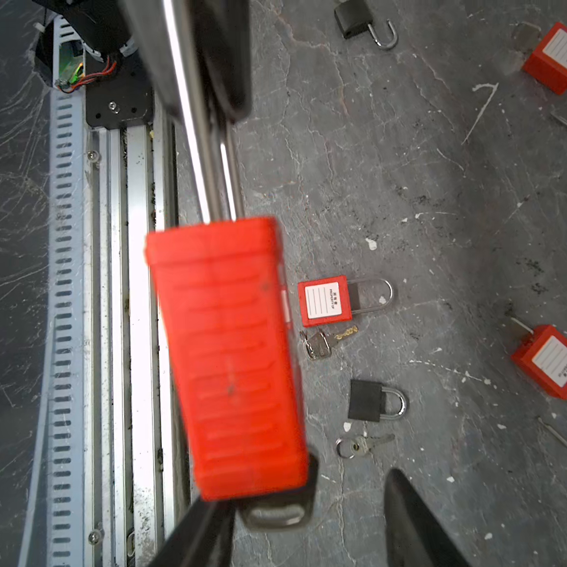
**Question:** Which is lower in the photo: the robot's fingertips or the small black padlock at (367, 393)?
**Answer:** the robot's fingertips

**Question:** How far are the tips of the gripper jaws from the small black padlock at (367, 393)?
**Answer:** 20.7 cm

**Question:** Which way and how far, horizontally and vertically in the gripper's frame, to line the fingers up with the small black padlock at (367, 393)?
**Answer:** right: 5.3 cm and down: 11.7 cm

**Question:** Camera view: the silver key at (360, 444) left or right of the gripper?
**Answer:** right

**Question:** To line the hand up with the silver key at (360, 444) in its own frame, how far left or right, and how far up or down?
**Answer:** right: 4.8 cm and down: 15.7 cm

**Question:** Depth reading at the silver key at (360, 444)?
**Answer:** 29.5 cm

